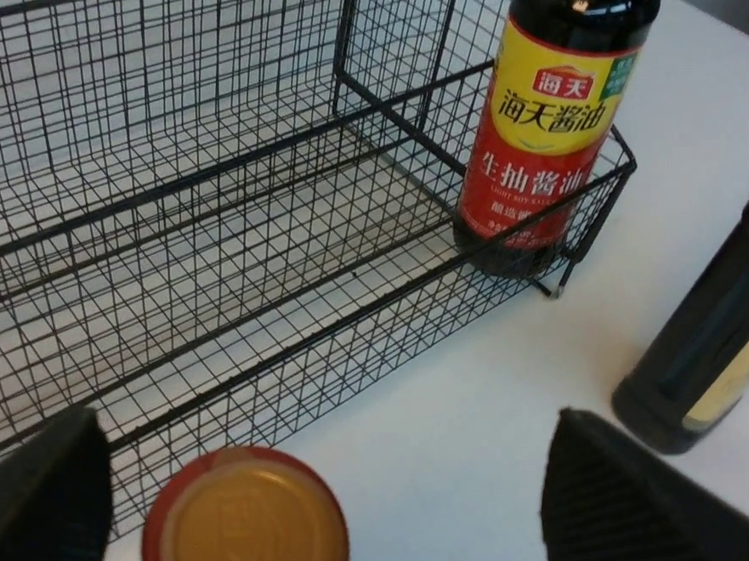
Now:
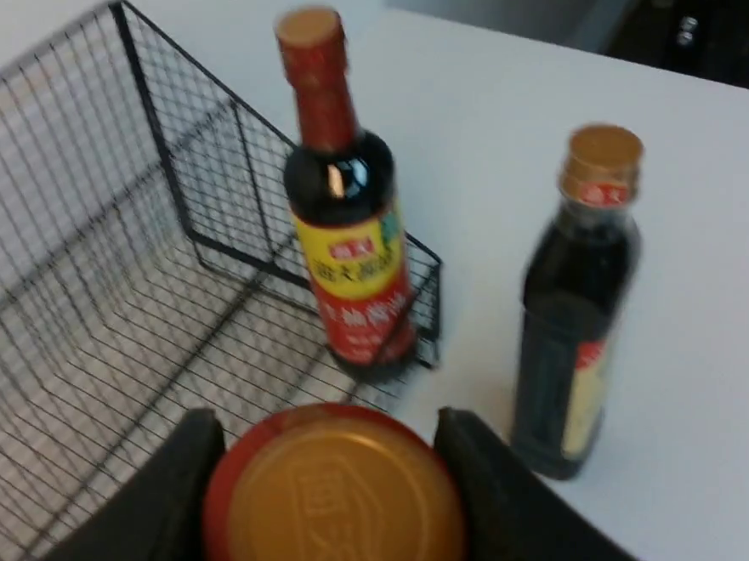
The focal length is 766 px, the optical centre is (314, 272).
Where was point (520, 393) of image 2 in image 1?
[668, 341]
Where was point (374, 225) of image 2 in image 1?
[605, 65]
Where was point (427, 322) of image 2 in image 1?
[575, 237]
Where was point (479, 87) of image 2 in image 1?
[686, 66]
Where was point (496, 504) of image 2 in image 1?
on the gripper
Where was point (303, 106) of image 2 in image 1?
out of view
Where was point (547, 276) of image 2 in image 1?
out of view
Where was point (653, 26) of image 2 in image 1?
out of view
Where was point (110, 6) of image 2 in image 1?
out of view
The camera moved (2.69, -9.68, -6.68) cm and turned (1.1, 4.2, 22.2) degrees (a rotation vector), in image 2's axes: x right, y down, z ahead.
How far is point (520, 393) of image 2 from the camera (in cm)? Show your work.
Match in image 1: (668, 341)
Lens distortion: small
Corrected for the turn = (668, 341) rotated by (-1.1, -4.2, -22.2) degrees = (606, 229)
Parallax in y = 229 - 393 = -164 px
Pixels from centre = 229 - 272 = -43 px
Depth = (focal length × move down - pixels from centre × move ahead) / parallax = (766 × (-9.68) - (-43) × (-6.68)) / (-164) = (-7414.88 - 287.24) / (-164) = -7702.12 / (-164) = 47.0 cm
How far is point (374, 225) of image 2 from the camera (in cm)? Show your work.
Match in image 1: (605, 65)
Lens distortion: small
Corrected for the turn = (605, 65) rotated by (-1.1, -4.2, -22.2) degrees = (449, 3)
Parallax in y = 3 - 225 = -222 px
Pixels from centre = 3 - 272 = -269 px
Depth = (focal length × move down - pixels from centre × move ahead) / parallax = (766 × (-9.68) - (-269) × (-6.68)) / (-222) = (-7414.88 - 1796.92) / (-222) = -9211.8 / (-222) = 41.5 cm
